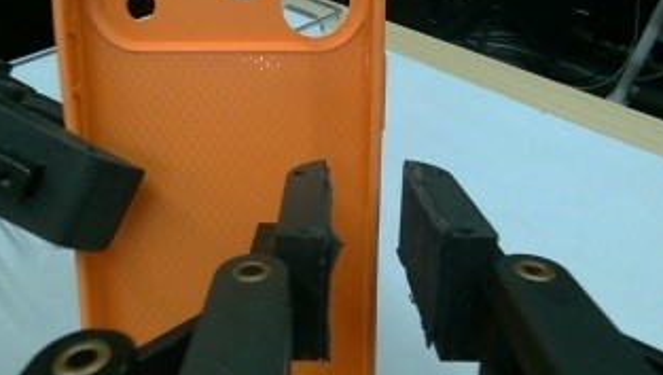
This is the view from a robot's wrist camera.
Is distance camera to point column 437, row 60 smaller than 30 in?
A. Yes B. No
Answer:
A. Yes
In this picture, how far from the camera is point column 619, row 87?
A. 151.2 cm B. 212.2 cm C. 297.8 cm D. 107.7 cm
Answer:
A. 151.2 cm
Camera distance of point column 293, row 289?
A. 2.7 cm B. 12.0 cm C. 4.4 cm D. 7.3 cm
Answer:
D. 7.3 cm
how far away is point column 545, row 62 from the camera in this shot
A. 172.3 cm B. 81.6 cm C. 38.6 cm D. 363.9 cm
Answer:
A. 172.3 cm
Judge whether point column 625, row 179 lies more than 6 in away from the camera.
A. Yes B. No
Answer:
A. Yes
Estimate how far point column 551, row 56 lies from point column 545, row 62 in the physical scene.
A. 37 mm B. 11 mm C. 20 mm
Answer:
A. 37 mm
